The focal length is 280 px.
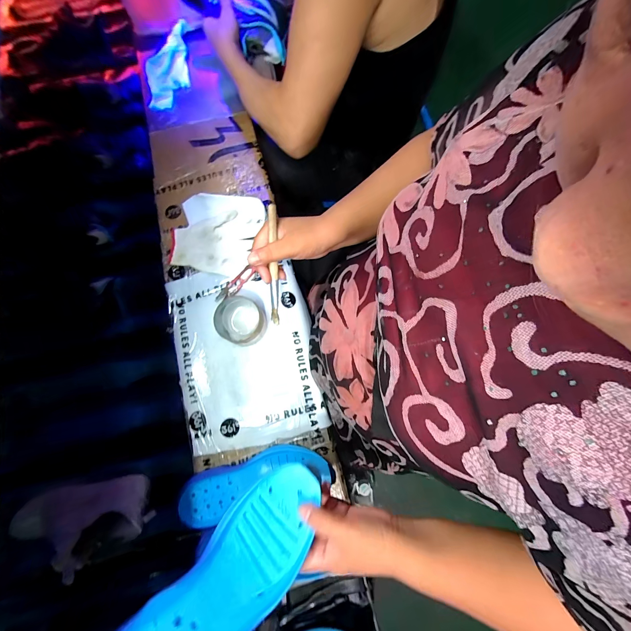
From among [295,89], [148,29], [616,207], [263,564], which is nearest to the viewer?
[616,207]

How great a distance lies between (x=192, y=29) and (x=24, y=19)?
596 millimetres

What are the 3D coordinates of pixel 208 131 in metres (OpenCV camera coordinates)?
(-0.251, -0.434, 0.655)

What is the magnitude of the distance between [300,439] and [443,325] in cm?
37.0

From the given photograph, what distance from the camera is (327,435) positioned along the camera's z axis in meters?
0.492

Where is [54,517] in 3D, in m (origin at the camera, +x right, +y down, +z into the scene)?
(-0.438, 0.338, 0.467)

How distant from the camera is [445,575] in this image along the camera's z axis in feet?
0.925

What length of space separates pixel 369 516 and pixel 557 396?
26.8 cm

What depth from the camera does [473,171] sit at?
210 mm

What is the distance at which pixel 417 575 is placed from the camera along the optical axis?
28.4 cm

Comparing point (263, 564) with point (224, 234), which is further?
point (224, 234)

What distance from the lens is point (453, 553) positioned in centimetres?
29.1

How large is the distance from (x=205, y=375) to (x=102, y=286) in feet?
0.972

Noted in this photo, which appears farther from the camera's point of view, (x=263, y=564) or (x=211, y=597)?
(x=263, y=564)

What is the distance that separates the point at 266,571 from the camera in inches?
11.02

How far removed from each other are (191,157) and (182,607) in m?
0.747

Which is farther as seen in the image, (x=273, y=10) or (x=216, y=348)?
(x=273, y=10)

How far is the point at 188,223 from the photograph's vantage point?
0.595 m

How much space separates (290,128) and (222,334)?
1.257 ft

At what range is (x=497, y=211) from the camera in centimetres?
19.5

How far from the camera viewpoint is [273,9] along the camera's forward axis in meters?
0.579

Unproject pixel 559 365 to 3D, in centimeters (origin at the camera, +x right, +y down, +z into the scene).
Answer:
(12.9, 2.7, 14.7)

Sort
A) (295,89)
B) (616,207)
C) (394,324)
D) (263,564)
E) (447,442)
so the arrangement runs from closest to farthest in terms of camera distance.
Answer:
(616,207) < (447,442) < (394,324) < (263,564) < (295,89)
